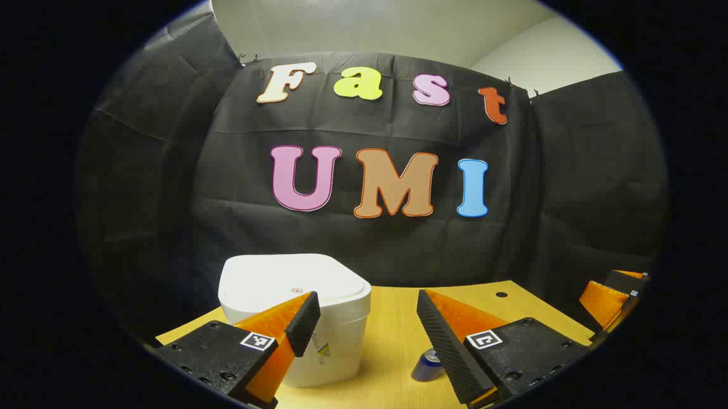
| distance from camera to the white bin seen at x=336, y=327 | 20.4 cm |
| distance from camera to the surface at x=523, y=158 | 66.8 cm |
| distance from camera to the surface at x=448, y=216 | 76.2 cm |
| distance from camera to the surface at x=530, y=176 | 66.1 cm |
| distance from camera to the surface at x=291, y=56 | 75.2 cm |
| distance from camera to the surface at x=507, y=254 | 72.4 cm |
